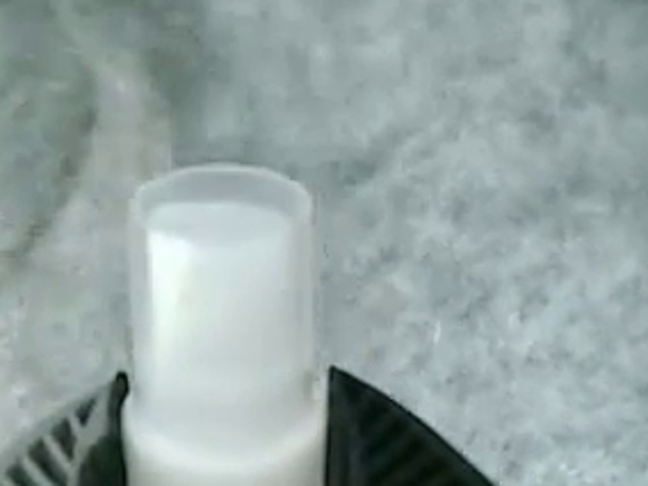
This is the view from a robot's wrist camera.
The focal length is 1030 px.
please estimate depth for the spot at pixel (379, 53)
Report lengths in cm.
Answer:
Approx. 15.9 centimetres
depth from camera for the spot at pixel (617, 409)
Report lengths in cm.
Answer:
Approx. 18.4 centimetres
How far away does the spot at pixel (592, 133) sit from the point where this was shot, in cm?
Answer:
Approx. 16.5 centimetres
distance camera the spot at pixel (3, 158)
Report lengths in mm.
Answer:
Approx. 163 millimetres
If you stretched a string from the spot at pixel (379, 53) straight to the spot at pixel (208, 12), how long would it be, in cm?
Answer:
Approx. 2.7 centimetres
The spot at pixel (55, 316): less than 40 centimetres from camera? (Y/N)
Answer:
Y
